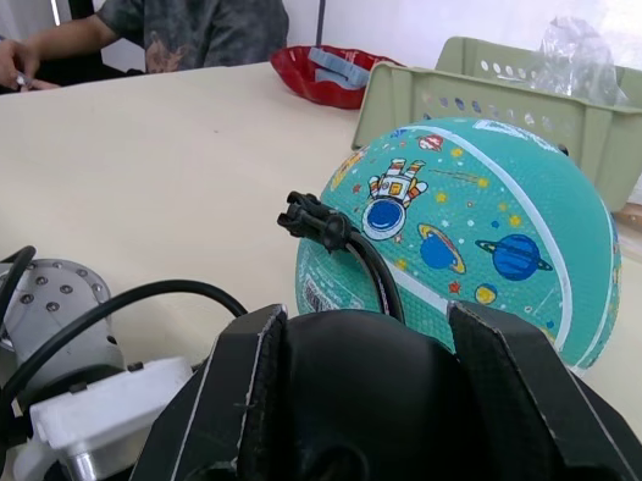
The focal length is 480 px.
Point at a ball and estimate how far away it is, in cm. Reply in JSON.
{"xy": [481, 232], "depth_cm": 20.3}
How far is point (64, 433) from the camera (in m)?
0.154
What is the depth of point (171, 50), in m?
1.201
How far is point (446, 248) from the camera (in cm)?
20.5
